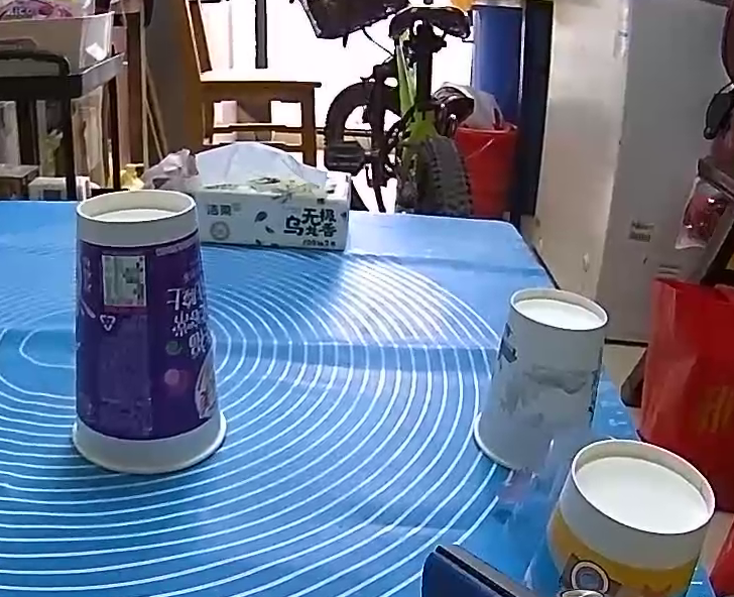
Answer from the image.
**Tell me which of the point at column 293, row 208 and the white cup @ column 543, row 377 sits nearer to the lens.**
Between the point at column 293, row 208 and the white cup @ column 543, row 377, the one that comes first in depth is the white cup @ column 543, row 377.

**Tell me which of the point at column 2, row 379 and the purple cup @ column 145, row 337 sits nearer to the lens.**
Between the point at column 2, row 379 and the purple cup @ column 145, row 337, the one that comes first in depth is the purple cup @ column 145, row 337.

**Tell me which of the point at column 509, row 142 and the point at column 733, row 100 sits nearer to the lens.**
Between the point at column 509, row 142 and the point at column 733, row 100, the one that comes first in depth is the point at column 733, row 100.

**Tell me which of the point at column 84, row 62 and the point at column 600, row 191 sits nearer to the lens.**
Between the point at column 84, row 62 and the point at column 600, row 191, the one that comes first in depth is the point at column 84, row 62.

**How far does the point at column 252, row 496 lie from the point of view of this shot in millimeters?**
From the lens, the point at column 252, row 496 is about 343 millimeters away.

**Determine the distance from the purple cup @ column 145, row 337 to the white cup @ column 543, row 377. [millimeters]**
Straight-line distance, the purple cup @ column 145, row 337 to the white cup @ column 543, row 377: 194 millimeters.

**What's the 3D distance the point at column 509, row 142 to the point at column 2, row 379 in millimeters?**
The point at column 509, row 142 and the point at column 2, row 379 are 2021 millimeters apart.

